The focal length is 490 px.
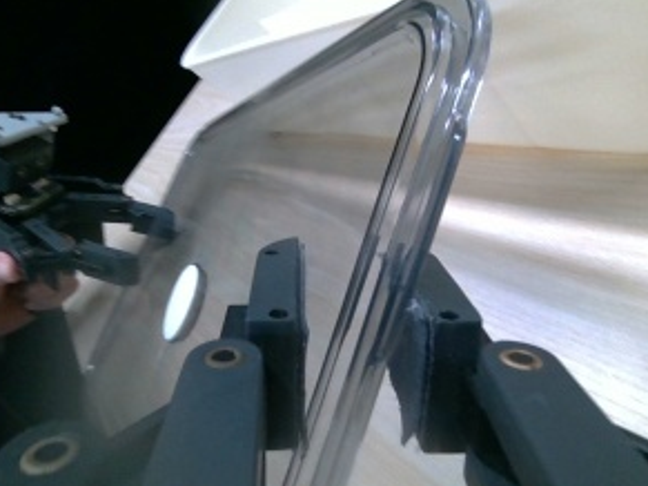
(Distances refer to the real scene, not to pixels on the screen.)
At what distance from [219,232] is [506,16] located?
23.0cm

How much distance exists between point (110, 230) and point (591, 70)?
0.47m

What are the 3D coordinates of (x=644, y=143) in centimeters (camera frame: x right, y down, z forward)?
(9.3, -2.9, 14.6)

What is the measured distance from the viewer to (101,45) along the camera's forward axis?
1.11 meters

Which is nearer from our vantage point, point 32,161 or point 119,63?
point 32,161

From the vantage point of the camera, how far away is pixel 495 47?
0.14m

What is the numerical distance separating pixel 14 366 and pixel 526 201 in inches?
17.50

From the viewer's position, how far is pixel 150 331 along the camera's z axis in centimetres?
30.8

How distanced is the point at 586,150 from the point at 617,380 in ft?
0.26

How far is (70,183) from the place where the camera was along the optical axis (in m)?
0.37

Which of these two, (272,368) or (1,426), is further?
(1,426)

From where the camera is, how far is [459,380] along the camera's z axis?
0.253 feet

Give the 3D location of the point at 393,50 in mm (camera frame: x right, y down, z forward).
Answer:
(23, -65, 165)

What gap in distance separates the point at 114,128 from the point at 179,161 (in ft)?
2.64

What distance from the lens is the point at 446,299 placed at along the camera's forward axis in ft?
0.27

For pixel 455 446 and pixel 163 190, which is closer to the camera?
pixel 455 446

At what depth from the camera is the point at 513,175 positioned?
18.1cm

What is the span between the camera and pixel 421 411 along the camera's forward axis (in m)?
0.08

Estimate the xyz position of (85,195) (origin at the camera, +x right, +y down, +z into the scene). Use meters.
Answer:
(-0.183, -0.037, 0.363)

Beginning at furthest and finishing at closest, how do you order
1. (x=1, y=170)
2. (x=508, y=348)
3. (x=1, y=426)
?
(x=1, y=426) > (x=1, y=170) > (x=508, y=348)

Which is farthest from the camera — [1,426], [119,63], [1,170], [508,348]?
[119,63]

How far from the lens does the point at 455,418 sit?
3.11 inches
